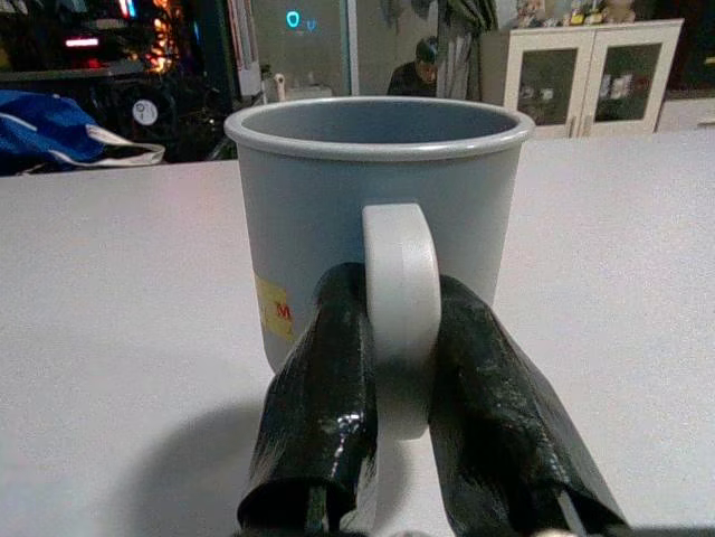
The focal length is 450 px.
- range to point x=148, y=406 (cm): 20.2
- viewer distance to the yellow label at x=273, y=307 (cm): 13.6
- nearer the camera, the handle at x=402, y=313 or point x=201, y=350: handle at x=402, y=313
